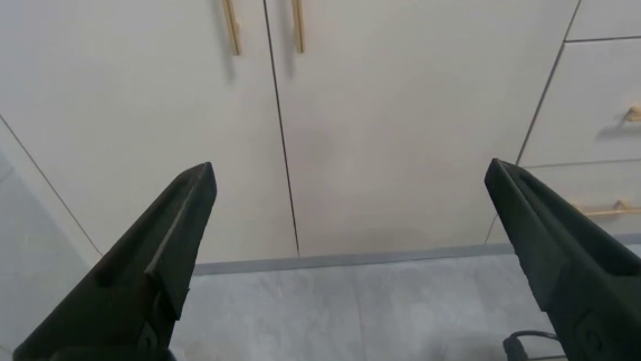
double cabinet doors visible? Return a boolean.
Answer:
True
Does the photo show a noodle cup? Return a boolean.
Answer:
False
